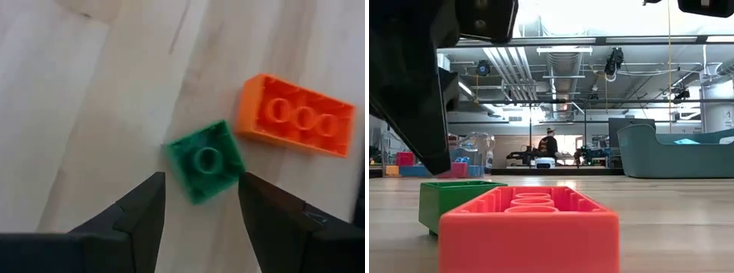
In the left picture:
the orange three-stud block @ (296, 116) left/right of gripper: Right.
Wrist image vertical direction from the tool axis for the orange three-stud block @ (296, 116): Up.
TCP advance needed to reach the orange three-stud block @ (296, 116): 3 cm.
